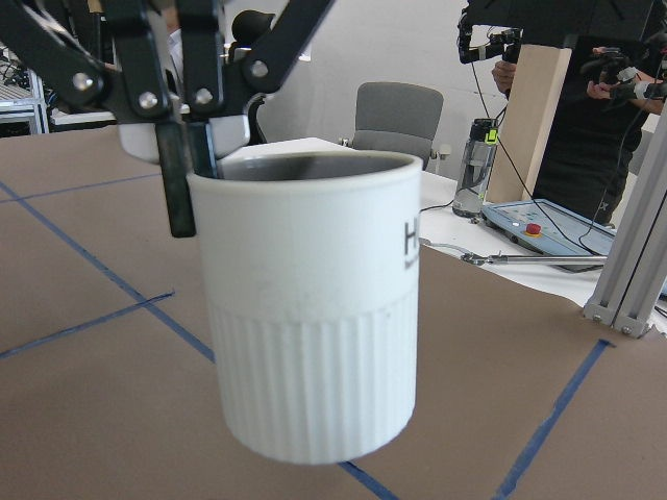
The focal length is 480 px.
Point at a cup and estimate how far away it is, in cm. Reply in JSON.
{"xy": [309, 244], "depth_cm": 15.5}
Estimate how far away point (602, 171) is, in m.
1.354
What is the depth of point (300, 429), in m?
0.178
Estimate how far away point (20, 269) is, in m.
0.587
